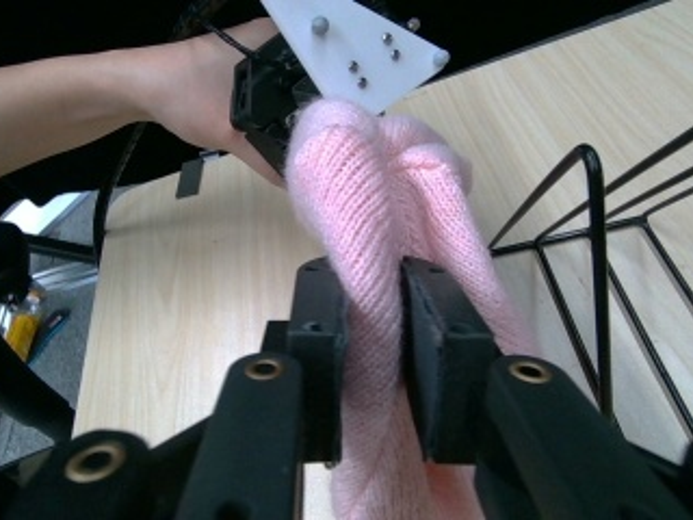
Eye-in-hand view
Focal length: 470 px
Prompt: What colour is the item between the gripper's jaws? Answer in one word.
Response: Pink

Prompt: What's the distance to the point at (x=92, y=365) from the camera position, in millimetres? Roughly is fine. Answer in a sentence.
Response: It's 337 millimetres away.

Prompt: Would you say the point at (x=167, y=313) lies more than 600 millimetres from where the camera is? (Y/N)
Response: N

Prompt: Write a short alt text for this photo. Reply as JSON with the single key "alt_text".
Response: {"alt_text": "A black gripper closes on soft pink knitted material above a pale wooden table, with a person's arm and a black wire rack nearby."}

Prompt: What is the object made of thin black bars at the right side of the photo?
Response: A black wire rack

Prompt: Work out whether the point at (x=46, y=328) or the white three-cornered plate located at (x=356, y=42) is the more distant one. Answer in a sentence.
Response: I think the point at (x=46, y=328).

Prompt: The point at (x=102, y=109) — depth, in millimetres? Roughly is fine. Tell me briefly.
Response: About 270 millimetres.

